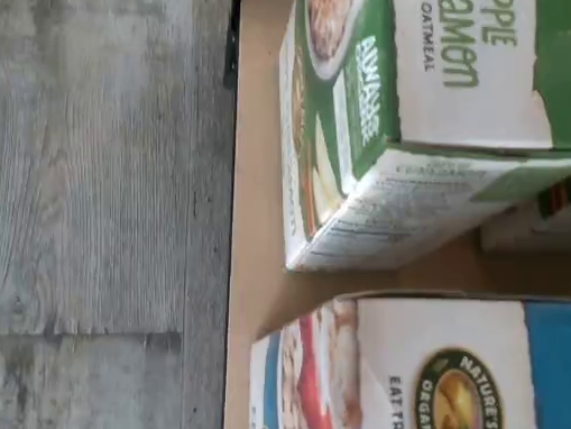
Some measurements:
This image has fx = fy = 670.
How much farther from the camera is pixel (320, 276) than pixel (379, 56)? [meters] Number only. 0.188
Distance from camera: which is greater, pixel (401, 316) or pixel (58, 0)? pixel (58, 0)
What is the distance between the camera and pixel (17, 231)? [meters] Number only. 0.438
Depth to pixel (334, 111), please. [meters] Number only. 0.222
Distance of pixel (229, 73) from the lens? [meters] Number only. 0.458
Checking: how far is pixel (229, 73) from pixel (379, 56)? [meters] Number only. 0.293
